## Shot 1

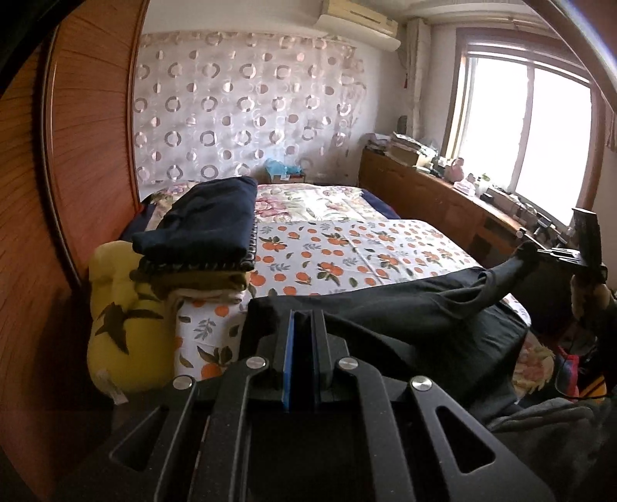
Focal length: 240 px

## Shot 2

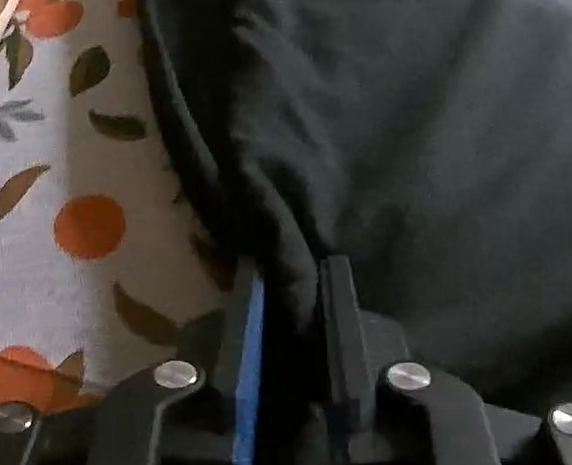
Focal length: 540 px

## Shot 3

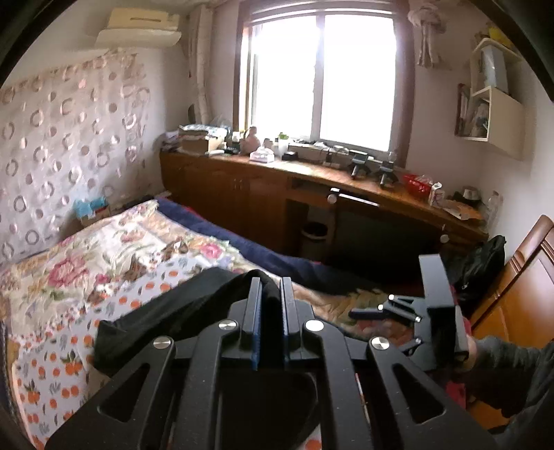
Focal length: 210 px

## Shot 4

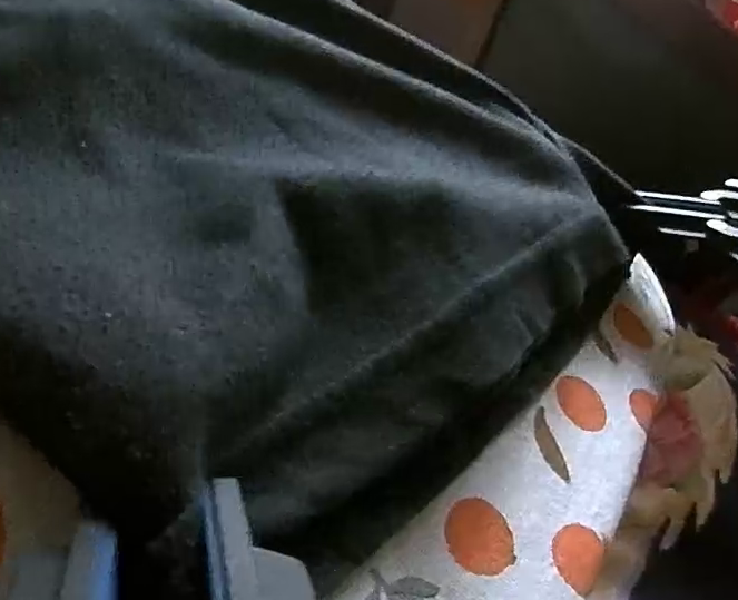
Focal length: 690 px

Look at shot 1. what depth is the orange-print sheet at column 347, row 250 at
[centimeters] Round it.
Approx. 47 cm.
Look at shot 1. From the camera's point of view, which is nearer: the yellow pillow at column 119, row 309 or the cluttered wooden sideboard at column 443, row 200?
The yellow pillow.
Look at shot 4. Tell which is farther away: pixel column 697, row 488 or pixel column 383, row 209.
Pixel column 697, row 488.
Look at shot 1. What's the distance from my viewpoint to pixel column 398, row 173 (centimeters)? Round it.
Approx. 187 cm.
